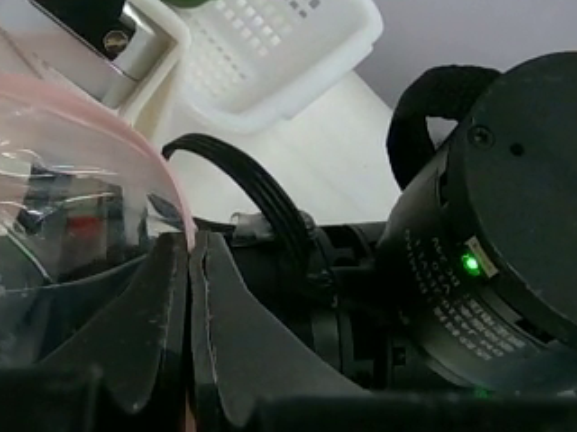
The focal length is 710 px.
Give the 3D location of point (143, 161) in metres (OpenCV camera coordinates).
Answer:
(-0.029, -0.011, 0.137)

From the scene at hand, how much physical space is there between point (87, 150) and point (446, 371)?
0.088m

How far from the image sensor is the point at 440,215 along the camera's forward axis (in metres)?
0.135

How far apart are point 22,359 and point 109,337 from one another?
0.046m

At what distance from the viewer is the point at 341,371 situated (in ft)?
0.577

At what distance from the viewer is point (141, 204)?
139 mm

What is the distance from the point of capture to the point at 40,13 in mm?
143

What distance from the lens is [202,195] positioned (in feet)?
1.518

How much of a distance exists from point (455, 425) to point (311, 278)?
0.144m

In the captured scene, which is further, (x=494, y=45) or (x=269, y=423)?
(x=494, y=45)

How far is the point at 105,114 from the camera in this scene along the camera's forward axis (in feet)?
0.462

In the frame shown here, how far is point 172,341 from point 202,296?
0.019 metres

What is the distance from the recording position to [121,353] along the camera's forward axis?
8.4cm

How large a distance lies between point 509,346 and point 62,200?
0.288ft

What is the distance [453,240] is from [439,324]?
2.3 cm

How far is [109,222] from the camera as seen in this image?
13.9 centimetres

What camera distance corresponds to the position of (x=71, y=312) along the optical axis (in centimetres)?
12.9

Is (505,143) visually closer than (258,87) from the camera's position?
Yes

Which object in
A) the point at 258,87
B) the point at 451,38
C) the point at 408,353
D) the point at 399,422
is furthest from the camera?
the point at 451,38

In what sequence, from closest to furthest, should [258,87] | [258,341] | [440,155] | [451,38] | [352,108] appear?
[258,341] → [440,155] → [258,87] → [352,108] → [451,38]

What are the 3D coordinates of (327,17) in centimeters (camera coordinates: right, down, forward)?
(2.9, -15.3, 54.1)

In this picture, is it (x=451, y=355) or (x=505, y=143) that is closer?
(x=505, y=143)

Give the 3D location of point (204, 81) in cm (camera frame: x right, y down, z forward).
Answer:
(-6.3, -10.1, 52.4)
